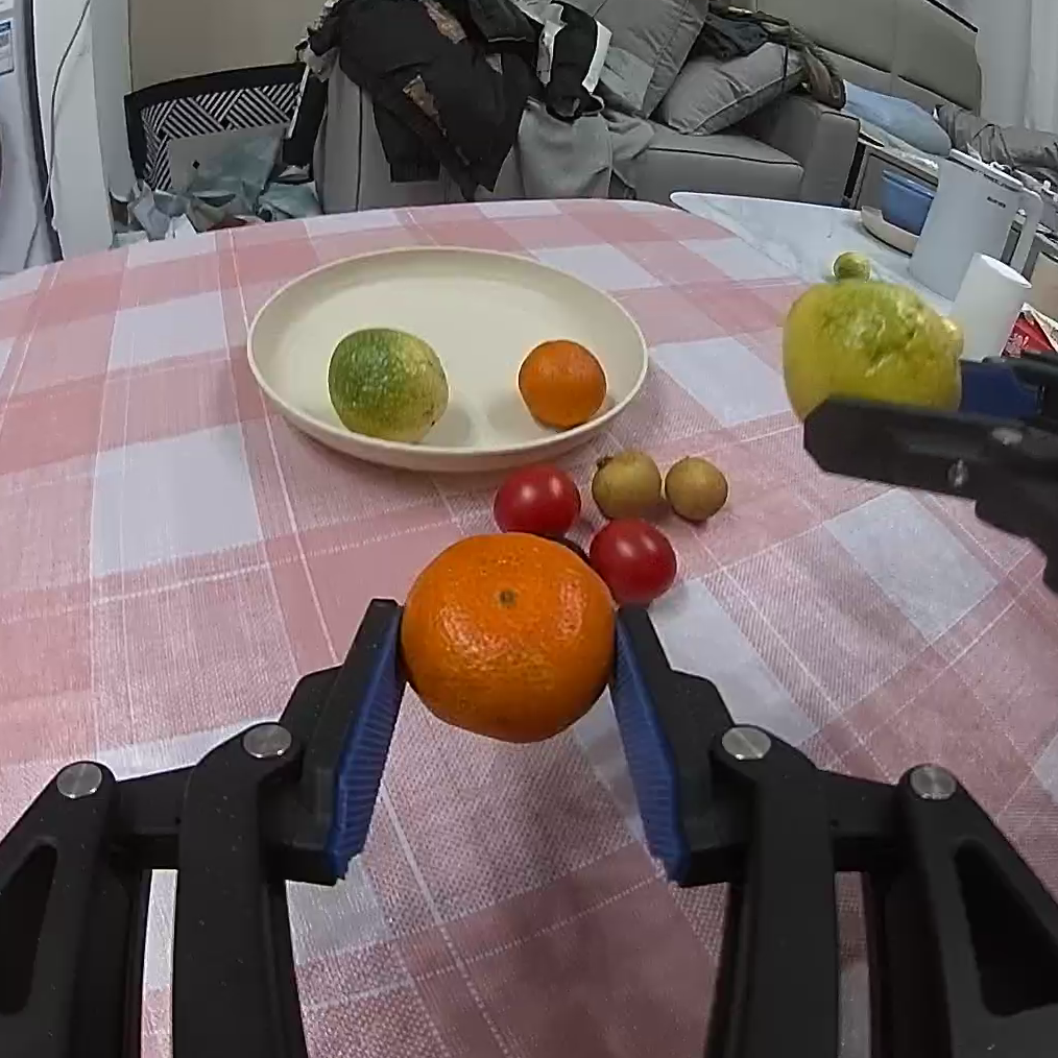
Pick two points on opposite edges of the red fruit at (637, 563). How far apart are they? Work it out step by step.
Actual size ≈ 3.0 cm
Edges: (609, 524), (660, 595)
Size in the image = sqrt((660 - 609)^2 + (595 - 524)^2) = 87 px
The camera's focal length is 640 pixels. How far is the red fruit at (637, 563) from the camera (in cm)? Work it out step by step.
Distance from the camera = focal length * actual size / size in the image = 640 * 3.0 / 87 = 22.1 cm
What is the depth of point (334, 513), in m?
0.241
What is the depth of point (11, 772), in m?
0.138
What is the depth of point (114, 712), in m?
0.164
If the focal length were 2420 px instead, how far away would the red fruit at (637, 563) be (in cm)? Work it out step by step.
Distance from the camera = focal length * actual size / size in the image = 2420 * 3.0 / 87 = 83.4 cm
